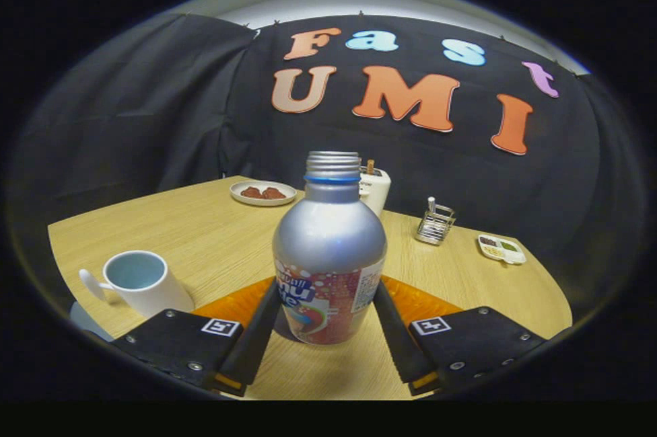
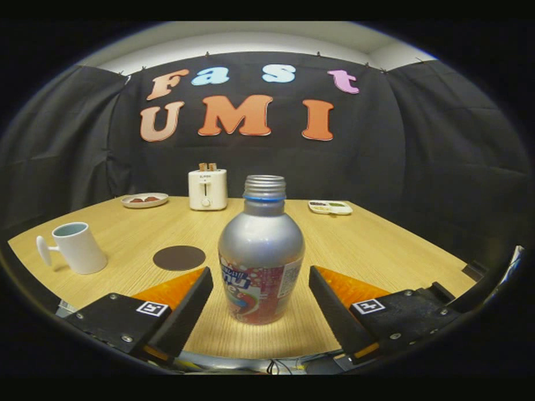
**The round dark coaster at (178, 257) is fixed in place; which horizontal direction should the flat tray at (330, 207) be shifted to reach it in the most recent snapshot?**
left

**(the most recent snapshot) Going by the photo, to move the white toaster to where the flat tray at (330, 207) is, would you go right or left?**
right

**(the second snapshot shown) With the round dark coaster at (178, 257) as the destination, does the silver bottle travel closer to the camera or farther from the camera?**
farther

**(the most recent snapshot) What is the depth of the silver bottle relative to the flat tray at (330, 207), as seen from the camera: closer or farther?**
closer

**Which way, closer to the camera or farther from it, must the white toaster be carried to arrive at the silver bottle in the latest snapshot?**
closer

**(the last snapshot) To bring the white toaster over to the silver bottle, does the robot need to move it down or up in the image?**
down

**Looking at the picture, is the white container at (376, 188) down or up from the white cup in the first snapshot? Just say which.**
up

